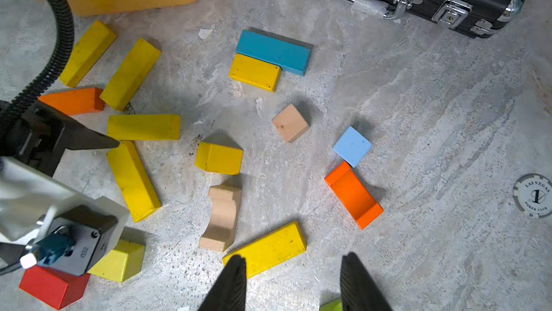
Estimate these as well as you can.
If the robot picked up the short yellow block at x=117, y=94, would it need to carry it left or right to reach the long yellow block at x=276, y=248? right
Does the orange bar at x=354, y=197 lie to the right of the gripper in the frame? Answer yes or no. yes
Tell me if the long yellow block at x=276, y=248 is up or down from the short yellow block at x=117, y=94 in this photo. down
